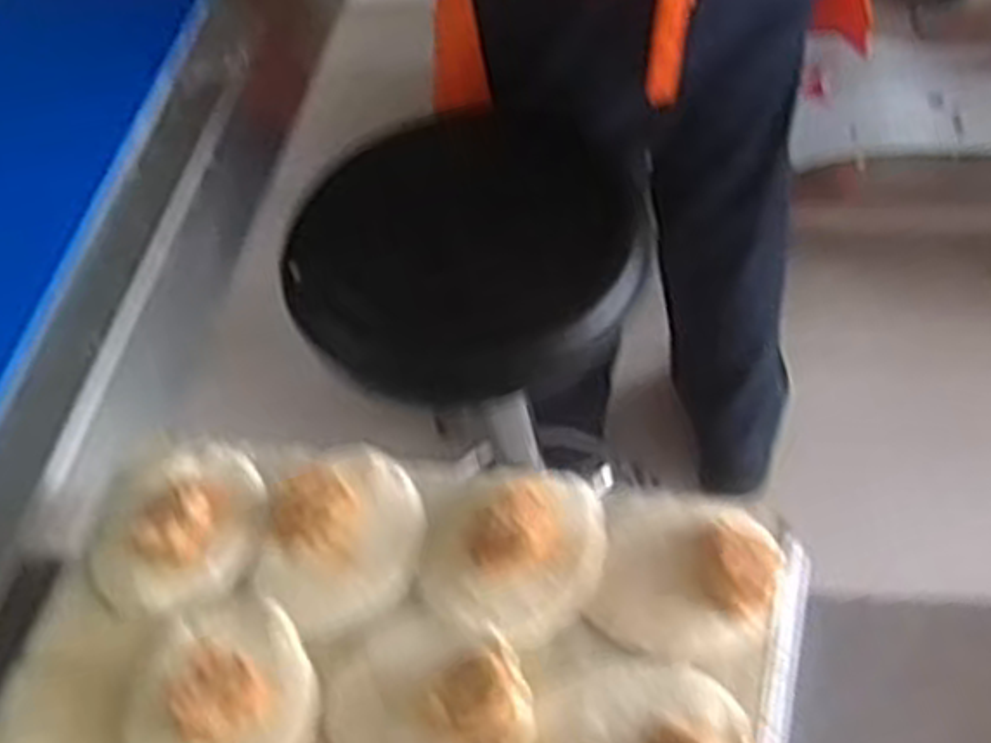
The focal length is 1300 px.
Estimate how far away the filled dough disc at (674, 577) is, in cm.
67.5
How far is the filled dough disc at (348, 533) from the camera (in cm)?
71.0
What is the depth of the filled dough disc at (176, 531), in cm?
72.1
